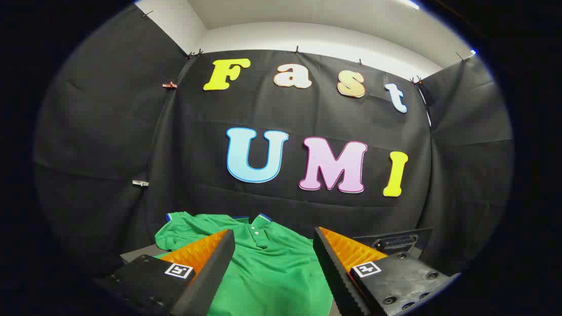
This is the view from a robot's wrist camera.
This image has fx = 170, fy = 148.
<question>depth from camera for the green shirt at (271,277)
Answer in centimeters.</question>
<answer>approx. 17.7 centimeters</answer>
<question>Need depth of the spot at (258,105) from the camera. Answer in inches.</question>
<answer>approx. 36.2 inches</answer>
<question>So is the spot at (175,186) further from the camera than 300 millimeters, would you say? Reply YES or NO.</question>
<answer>YES</answer>
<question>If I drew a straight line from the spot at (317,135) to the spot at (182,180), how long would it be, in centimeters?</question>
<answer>approx. 82.5 centimeters</answer>
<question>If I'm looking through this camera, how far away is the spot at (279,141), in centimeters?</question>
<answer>approx. 88.6 centimeters</answer>
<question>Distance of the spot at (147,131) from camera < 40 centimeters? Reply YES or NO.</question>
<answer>NO</answer>
